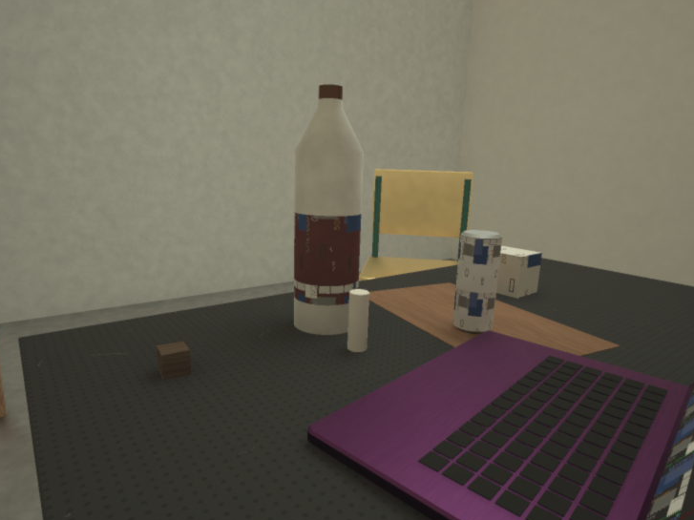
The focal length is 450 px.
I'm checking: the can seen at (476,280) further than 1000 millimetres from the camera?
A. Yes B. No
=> B
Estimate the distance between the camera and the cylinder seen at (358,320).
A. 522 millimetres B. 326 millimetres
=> A
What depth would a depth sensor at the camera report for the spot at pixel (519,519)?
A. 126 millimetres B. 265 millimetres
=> B
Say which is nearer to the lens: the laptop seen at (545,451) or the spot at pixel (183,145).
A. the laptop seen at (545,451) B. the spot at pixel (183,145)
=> A
